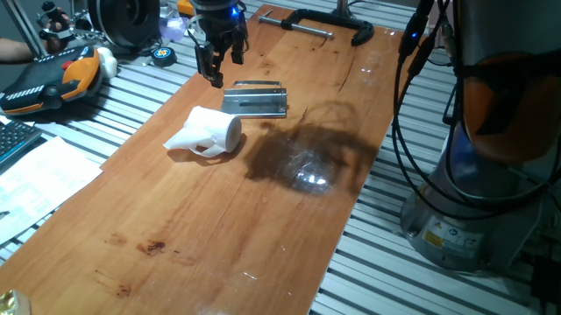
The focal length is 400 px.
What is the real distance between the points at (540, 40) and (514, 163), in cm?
15.0
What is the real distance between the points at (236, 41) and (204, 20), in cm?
9.4
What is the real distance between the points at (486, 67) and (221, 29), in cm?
44.6
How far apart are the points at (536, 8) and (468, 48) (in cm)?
7.8
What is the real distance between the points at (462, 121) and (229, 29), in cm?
42.9
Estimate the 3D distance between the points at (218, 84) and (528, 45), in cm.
53.3
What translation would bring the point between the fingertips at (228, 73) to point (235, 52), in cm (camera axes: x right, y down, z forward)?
1.4, -4.7, 0.7
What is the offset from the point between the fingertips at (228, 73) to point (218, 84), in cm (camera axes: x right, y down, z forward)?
-1.4, 2.9, -3.9
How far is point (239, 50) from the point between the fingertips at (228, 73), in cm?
5.4
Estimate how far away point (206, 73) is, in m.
0.759
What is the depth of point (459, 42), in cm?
50.6
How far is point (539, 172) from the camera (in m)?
0.518
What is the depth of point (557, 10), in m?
0.434
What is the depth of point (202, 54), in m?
0.733
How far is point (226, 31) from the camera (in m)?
0.730
